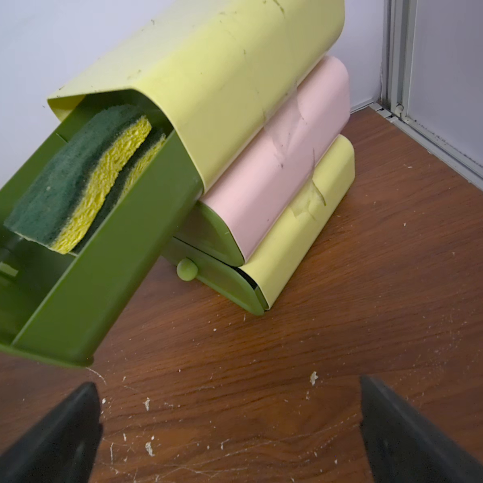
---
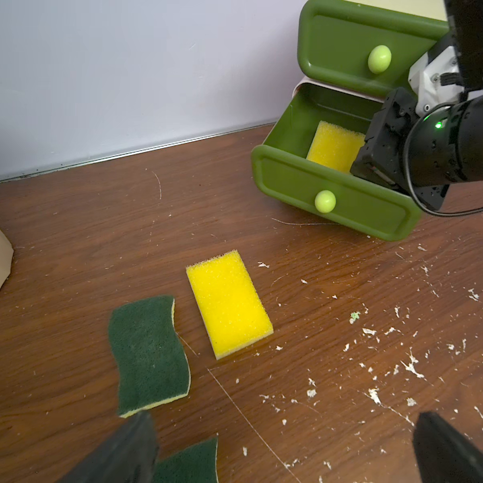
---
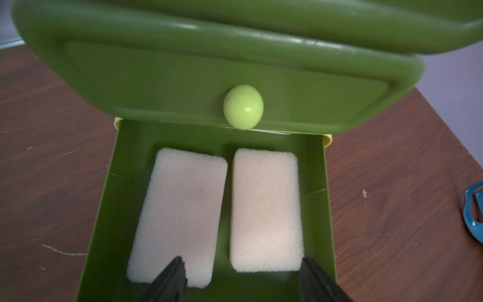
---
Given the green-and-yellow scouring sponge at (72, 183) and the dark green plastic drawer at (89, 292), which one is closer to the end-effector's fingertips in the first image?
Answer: dark green plastic drawer
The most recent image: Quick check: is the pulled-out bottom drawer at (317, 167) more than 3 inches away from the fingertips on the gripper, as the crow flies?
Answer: Yep
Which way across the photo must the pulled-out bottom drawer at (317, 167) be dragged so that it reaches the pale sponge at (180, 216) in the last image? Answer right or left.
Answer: left
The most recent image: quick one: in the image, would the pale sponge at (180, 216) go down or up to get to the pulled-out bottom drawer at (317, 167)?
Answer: up
